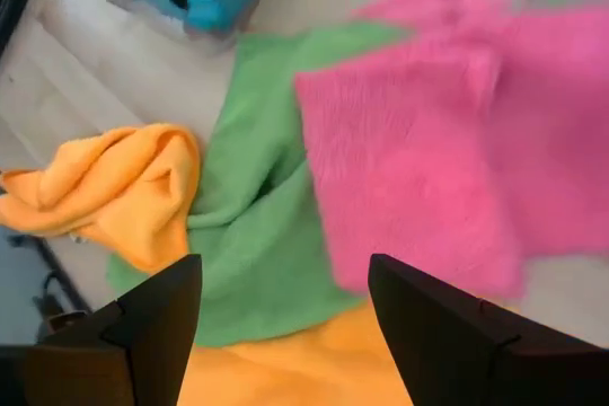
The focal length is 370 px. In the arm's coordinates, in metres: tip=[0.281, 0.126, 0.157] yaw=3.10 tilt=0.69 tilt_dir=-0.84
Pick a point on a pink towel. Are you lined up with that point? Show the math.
Pink towel: pixel (418, 169)
Spot straight below the gripper: (389, 256)
Gap right in the picture ≈ 0.023 m
Gap up in the picture ≈ 0.054 m
Picture right, in the arm's axes = (cos(yaw), sin(yaw)) = (cos(3.10), sin(3.10)) = (-0.999, 0.042)
Picture up, in the arm's axes = (-sin(yaw), cos(yaw)) = (-0.042, -0.999)
Move = gap right · picture right + gap up · picture up = 0.023 · (-0.999, 0.042) + 0.054 · (-0.042, -0.999) = (-0.025, -0.053) m
New position = tip + move = (0.281, 0.126) + (-0.025, -0.053) = (0.256, 0.073) m
Distance to move = √((-0.025)² + (-0.053)²) = 0.059 m
Lined up (within 0.02 m)? 0.059 ≥ 0.02, so no
